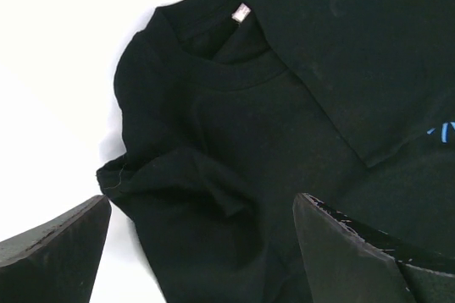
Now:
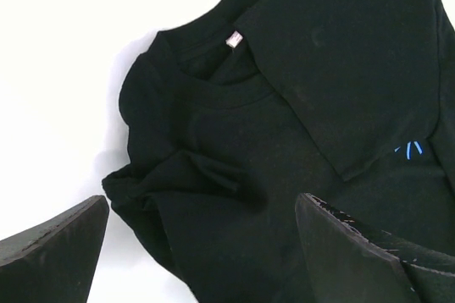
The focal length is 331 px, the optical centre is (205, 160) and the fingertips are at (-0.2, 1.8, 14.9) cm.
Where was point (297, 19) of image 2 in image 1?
out of view
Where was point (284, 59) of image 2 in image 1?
[298, 33]
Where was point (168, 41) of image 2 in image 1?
[167, 18]
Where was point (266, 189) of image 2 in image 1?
[279, 178]
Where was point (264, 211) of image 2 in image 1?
[276, 200]
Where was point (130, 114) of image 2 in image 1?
[125, 99]
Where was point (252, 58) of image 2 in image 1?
[262, 33]
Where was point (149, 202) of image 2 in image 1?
[146, 196]
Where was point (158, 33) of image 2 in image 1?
[157, 9]
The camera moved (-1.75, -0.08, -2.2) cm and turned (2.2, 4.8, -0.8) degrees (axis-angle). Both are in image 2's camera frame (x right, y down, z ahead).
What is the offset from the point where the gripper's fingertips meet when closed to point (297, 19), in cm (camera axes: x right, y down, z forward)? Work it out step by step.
In image 1: out of view, so can't triangulate
Depth by eye ≈ 29.6 cm
Right of the camera = (x - centre x) × depth / focal length = (297 - 205) × 29.6 / 331 = 8.2 cm
Down from the camera = (y - centre y) × depth / focal length = (19 - 160) × 29.6 / 331 = -12.6 cm
Offset = (right, down, depth) - fingertips = (8.2, -12.6, 29.6) - (-0.2, 1.8, 14.9) = (8.4, -14.4, 14.7) cm
Between the fingers? no
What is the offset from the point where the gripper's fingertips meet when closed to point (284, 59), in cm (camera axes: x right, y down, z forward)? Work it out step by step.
In image 1: (298, 33)
Lens distortion: small
Corrected for the turn = (298, 33) rotated by (-2.2, -4.8, 0.8) degrees = (269, 51)
Shift in x = 269 - 284 = -15 px
Pixels from centre = 269 - 205 = 64 px
Depth = (focal length × move right - pixels from centre × move ahead) / shift = (331 × (-1.75) - 64 × (-2.2)) / (-15) = (-579.25 - (-140.8)) / (-15) = -438.45 / (-15) = 29.2 cm
Right of the camera = (x - centre x) × depth / focal length = (284 - 205) × 29.2 / 331 = 7.0 cm
Down from the camera = (y - centre y) × depth / focal length = (59 - 160) × 29.2 / 331 = -8.9 cm
Offset = (right, down, depth) - fingertips = (7.0, -8.9, 29.2) - (-0.2, 1.8, 14.9) = (7.2, -10.7, 14.3) cm
Between the fingers? no
